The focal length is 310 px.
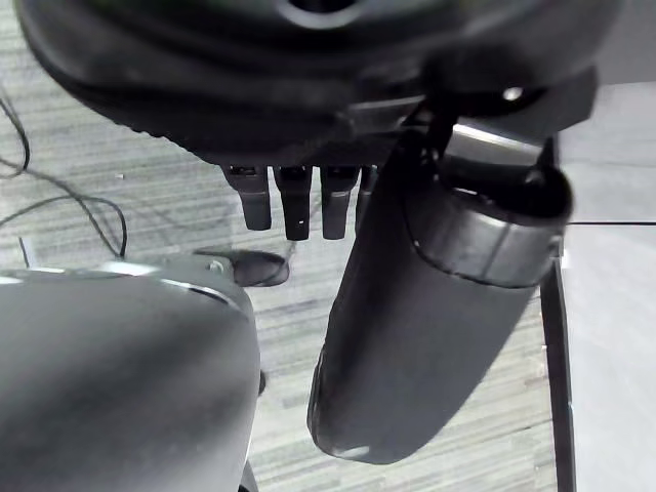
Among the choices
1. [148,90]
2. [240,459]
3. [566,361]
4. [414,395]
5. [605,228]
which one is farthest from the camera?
[566,361]

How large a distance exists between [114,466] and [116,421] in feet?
0.05

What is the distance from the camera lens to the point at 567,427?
0.81m

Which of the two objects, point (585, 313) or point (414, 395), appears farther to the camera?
point (585, 313)

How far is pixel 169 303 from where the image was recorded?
0.15 m

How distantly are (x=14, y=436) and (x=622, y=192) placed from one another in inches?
31.37

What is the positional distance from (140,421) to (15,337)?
6.3 cm

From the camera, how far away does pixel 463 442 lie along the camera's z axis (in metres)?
0.78

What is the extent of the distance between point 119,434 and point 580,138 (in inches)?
32.46

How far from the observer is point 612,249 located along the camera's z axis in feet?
2.00

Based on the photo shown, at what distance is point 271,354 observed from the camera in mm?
656

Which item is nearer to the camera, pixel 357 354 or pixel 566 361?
pixel 357 354

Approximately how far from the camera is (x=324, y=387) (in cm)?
7.6

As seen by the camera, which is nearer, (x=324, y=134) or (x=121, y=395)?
(x=324, y=134)

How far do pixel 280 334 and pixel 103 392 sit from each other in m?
0.54

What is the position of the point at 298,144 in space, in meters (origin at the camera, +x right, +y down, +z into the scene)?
(-0.009, -0.023, 0.062)

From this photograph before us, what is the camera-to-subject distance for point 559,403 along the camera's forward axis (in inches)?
31.91

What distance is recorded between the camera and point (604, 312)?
0.66 meters

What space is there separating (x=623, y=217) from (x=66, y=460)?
31.08 inches

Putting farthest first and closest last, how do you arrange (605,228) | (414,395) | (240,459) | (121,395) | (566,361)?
(566,361)
(605,228)
(240,459)
(121,395)
(414,395)

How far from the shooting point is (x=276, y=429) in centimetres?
68.3

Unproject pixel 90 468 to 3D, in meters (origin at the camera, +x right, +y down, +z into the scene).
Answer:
(-0.083, 0.069, 0.102)

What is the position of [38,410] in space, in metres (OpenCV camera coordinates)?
(-0.101, 0.050, 0.104)
